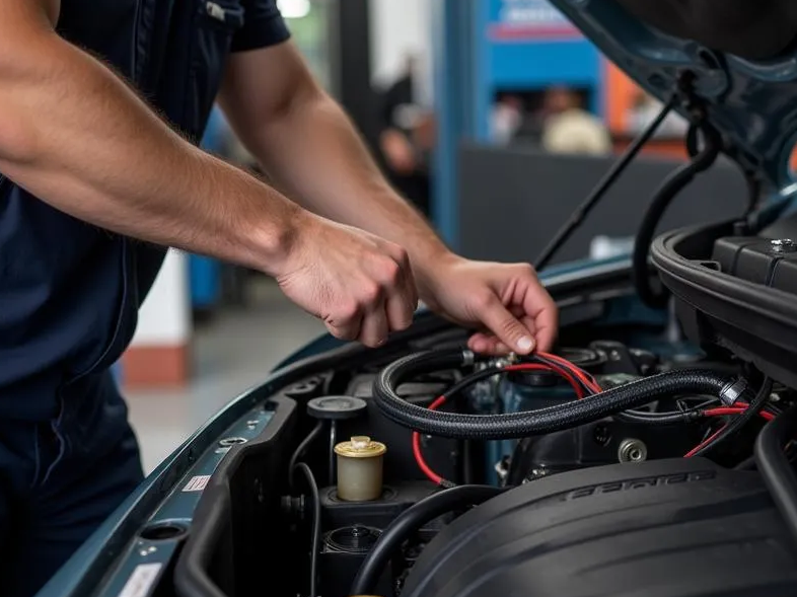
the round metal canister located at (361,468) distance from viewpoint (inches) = 62.9
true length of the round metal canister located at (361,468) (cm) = 6.4
